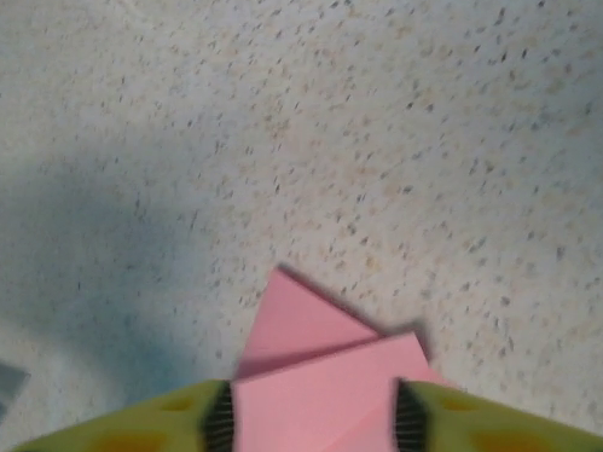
[request] Distance of the spot at (493, 174) from camera < 3 inches?
(A) No
(B) Yes
[reply] (A) No
[request] Can you tell if the spot at (73, 22) is closer to the camera than the spot at (369, 156)?
(A) Yes
(B) No
[reply] (B) No
[request] What's the camera's distance to the spot at (114, 157)?
(A) 12.2 inches
(B) 7.9 inches
(C) 18.7 inches
[reply] (A) 12.2 inches
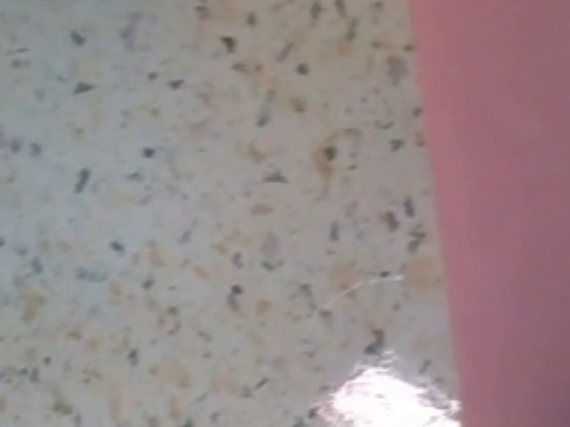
[request] Distance of the spot at (241, 52) from camera < 9.9 inches?
(A) Yes
(B) No
[reply] (A) Yes
[request] Can you tell if the spot at (205, 90) is closer to the camera than the spot at (448, 365)?
(A) No
(B) Yes
[reply] (A) No
[request] What's the camera's distance to the spot at (455, 152)?
(A) 4.1 inches
(B) 1.9 inches
(C) 0.9 inches
[reply] (A) 4.1 inches
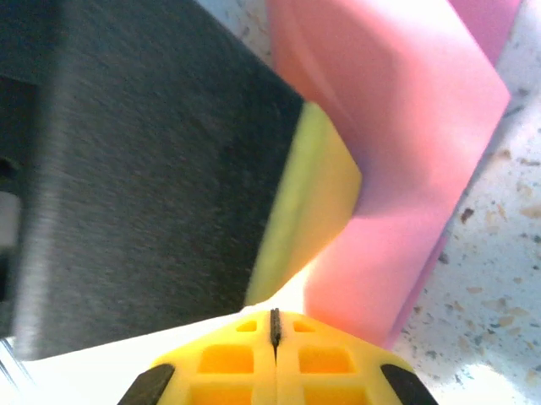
[request] Distance of the spot at (476, 362) from camera < 2 inches?
(A) No
(B) Yes
[reply] (A) No
[request] Can you tell if the spot at (338, 191) is closer to the camera than the spot at (129, 364)?
(A) Yes
(B) No
[reply] (A) Yes
[request] What's the camera's distance to the spot at (374, 35)?
(A) 3.1 inches
(B) 9.5 inches
(C) 5.5 inches
(D) 16.7 inches
[reply] (A) 3.1 inches
